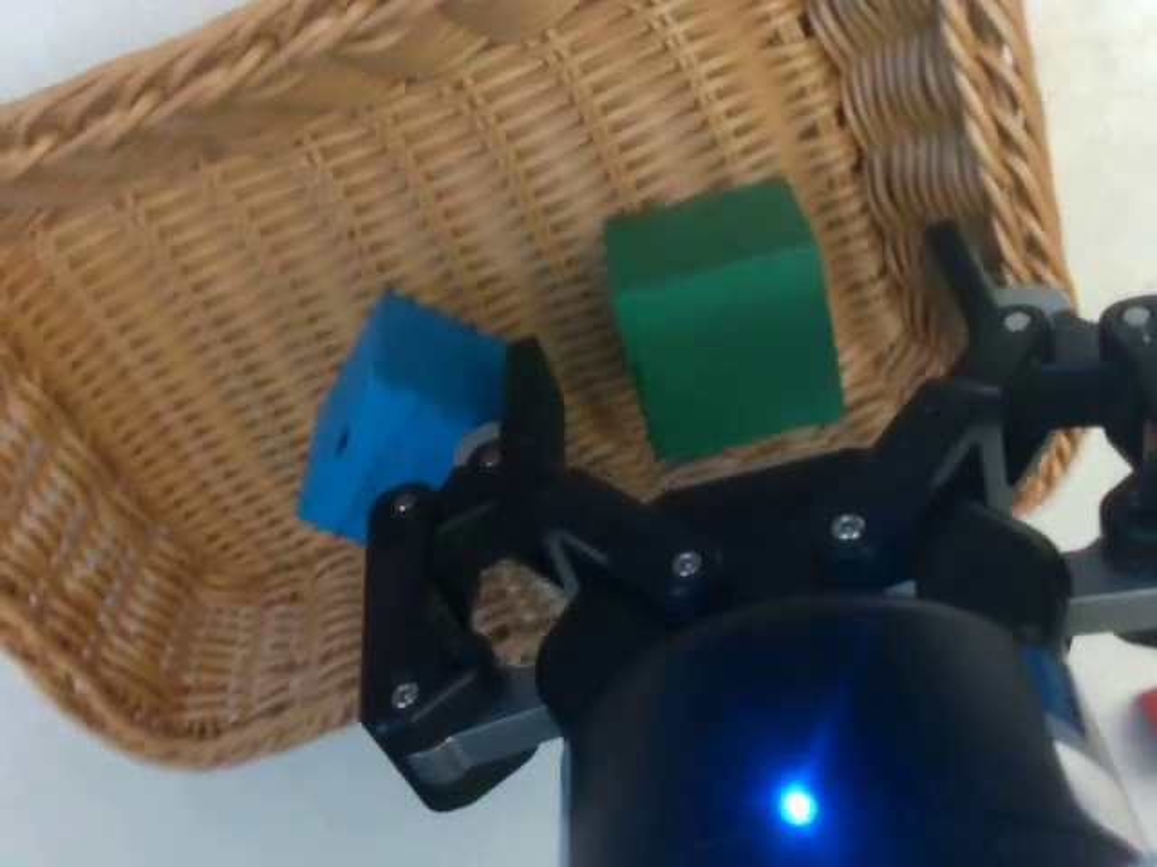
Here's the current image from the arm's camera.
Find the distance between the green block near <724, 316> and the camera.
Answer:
Maybe 26.0 cm.
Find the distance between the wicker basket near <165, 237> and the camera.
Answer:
Maybe 30.4 cm.
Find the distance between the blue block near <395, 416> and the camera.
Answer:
Maybe 27.3 cm.
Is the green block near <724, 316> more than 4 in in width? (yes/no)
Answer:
No
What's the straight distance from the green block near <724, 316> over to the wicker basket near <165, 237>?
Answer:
Approximately 15.6 cm.
